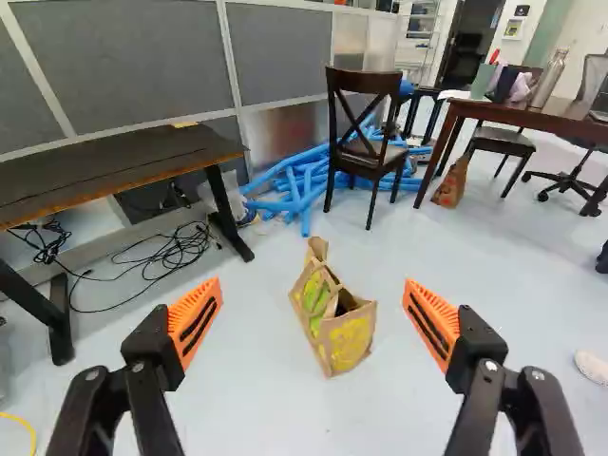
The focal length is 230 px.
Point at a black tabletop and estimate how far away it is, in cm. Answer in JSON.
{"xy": [104, 169], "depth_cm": 80.2}
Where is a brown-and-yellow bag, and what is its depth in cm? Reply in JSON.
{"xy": [348, 337], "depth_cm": 81.2}
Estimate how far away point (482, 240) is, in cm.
152.9
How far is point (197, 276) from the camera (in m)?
1.276
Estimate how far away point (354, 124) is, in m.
1.207
